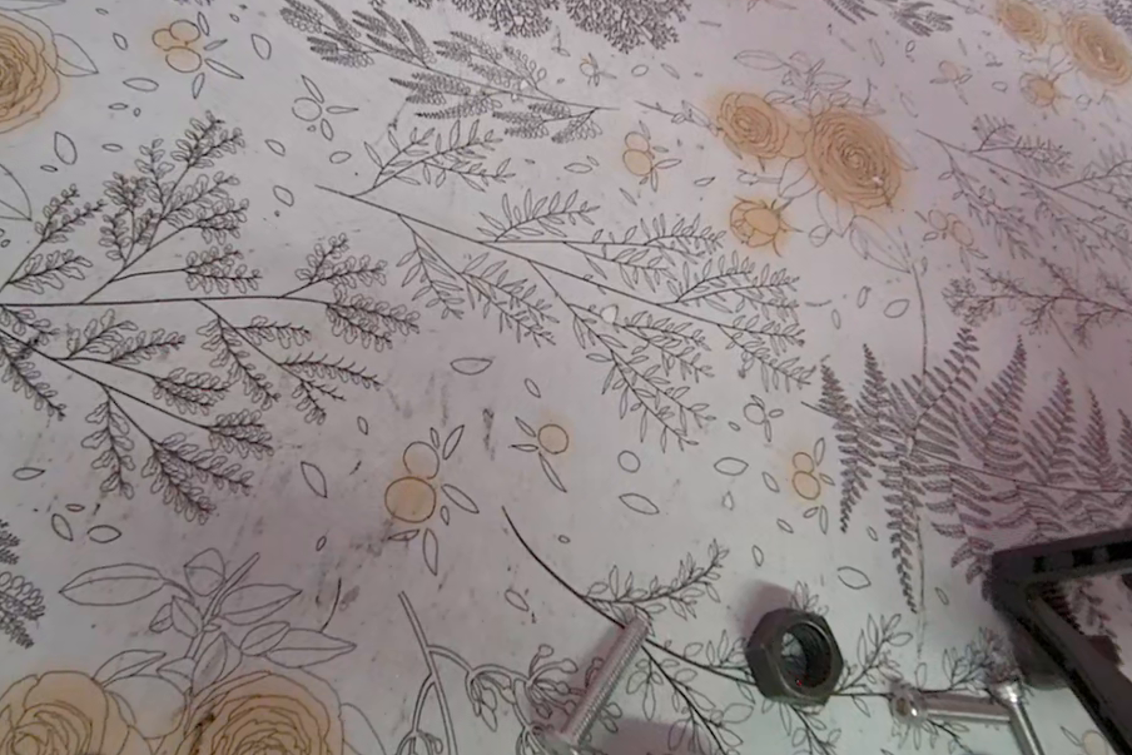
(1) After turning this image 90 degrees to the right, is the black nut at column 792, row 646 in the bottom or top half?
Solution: Bottom.
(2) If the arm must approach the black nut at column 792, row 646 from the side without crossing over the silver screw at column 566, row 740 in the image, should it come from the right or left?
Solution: Right.
